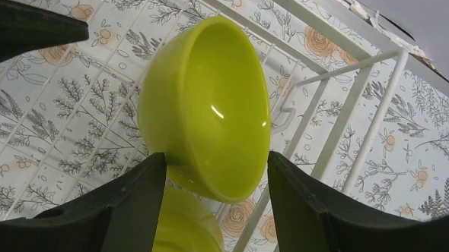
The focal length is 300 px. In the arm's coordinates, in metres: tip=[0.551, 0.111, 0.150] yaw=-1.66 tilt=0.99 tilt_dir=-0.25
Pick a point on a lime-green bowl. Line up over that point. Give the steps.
Lime-green bowl: at (204, 116)
Going straight down, the gripper lands at: (202, 157)
Error right in the picture ≈ 0.002 m
Error up in the picture ≈ 0.026 m
Picture right, in the arm's axes = (cos(yaw), sin(yaw)) = (cos(-1.66), sin(-1.66)) = (-0.089, -0.996)
Picture up, in the arm's axes = (-sin(yaw), cos(yaw)) = (0.996, -0.089)
Move = error right × picture right + error up × picture up = 0.002 × (-0.089, -0.996) + 0.026 × (0.996, -0.089) = (0.026, -0.004) m
Goal = tip + move = (0.551, 0.111) + (0.026, -0.004) = (0.577, 0.107) m
Distance to move = √(0.026² + (-0.004)²) = 0.026 m
Lined up already (within 0.02 m)? 0.026 ≥ 0.02, so no
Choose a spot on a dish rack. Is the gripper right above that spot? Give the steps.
Dish rack: at (99, 56)
Going straight down, the gripper lands at: (202, 157)
Error right in the picture ≈ -0.078 m
Error up in the picture ≈ 0.087 m
Picture right, in the arm's axes = (cos(yaw), sin(yaw)) = (cos(-1.66), sin(-1.66)) = (-0.089, -0.996)
Picture up, in the arm's axes = (-sin(yaw), cos(yaw)) = (0.996, -0.089)
Move = error right × picture right + error up × picture up = -0.078 × (-0.089, -0.996) + 0.087 × (0.996, -0.089) = (0.094, 0.070) m
Goal = tip + move = (0.551, 0.111) + (0.094, 0.070) = (0.645, 0.181) m
Distance to move = √(0.094² + 0.070²) = 0.117 m
Lined up (within 0.02 m)? 0.117 ≥ 0.02, so no
